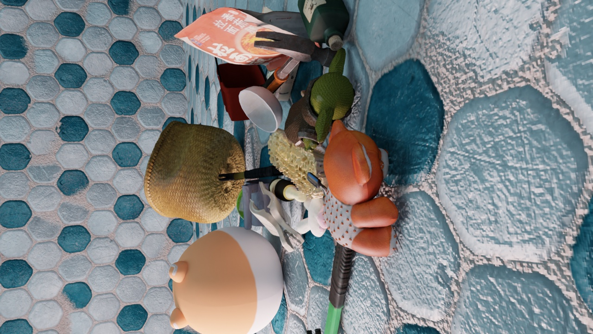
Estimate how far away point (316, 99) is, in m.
0.66
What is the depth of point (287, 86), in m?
0.94
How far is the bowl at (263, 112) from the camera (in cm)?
87.2
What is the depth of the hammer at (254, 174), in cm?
109.8
